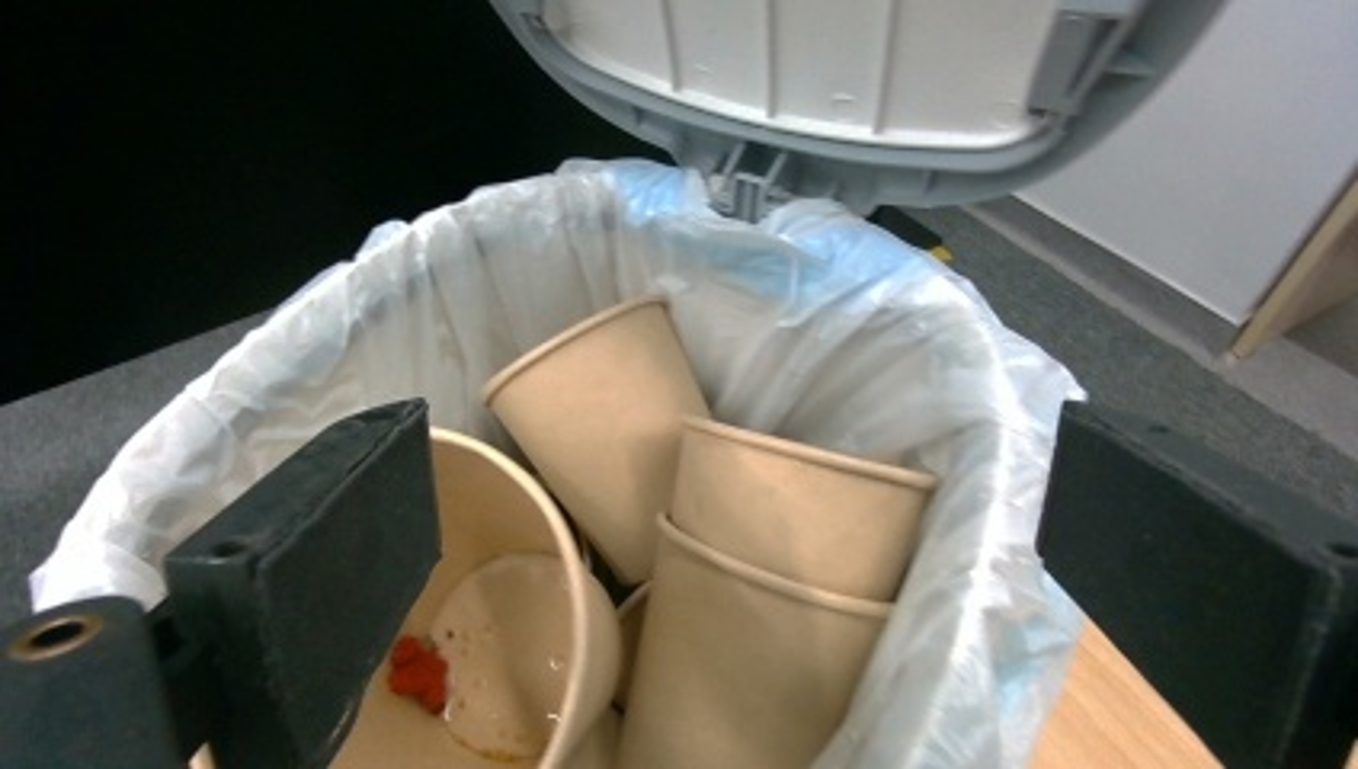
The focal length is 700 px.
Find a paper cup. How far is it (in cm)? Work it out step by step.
Position in the image: (808, 511)
Opposite edges: (781, 572), (812, 447)
Size in pixels = √((812 - 781)² + (572 - 447)²) = 129 px
Physical size ≈ 3.0 cm
Distance from the camera = focal length · physical size / size in pixels = 700 · 3.0 / 129 = 16.3 cm
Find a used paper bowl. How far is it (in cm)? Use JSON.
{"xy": [510, 610], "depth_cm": 19.4}
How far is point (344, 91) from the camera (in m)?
1.114
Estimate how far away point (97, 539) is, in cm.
14.7
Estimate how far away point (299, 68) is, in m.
1.057
